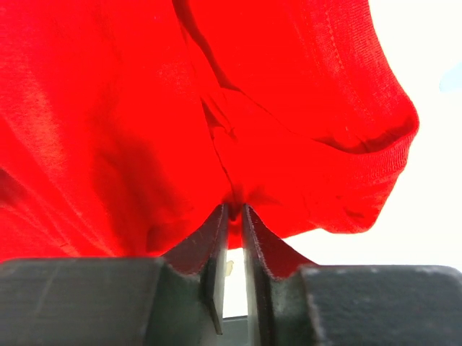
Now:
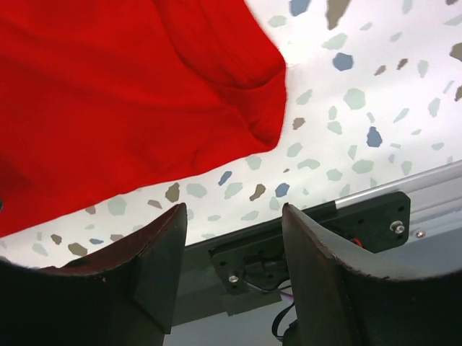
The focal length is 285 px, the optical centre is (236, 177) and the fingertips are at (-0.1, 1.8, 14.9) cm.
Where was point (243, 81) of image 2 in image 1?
[349, 140]
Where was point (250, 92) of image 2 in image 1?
[355, 157]
